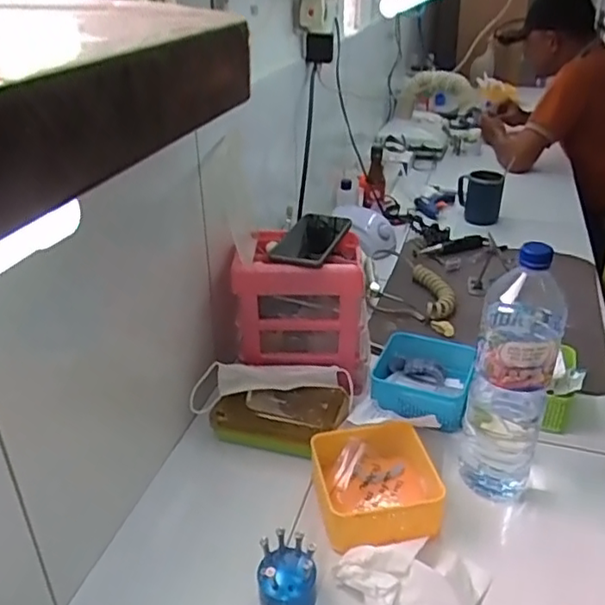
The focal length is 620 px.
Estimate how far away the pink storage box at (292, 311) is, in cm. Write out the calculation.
Endpoints: (355, 235), (355, 393)
Actual span ≈ 23.3 cm
Span in the image = 393 - 235 = 158 px
Depth = focal length · actual span / span in the image = 620 · 23.3 / 158 = 91.4 cm
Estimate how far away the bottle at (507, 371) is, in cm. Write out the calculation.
Endpoints: (538, 242), (494, 500)
Actual span ≈ 29.5 cm
Span in the image = √((538 - 494)² + (500 - 242)²) = 262 px
Depth = focal length · actual span / span in the image = 620 · 29.5 / 262 = 69.8 cm
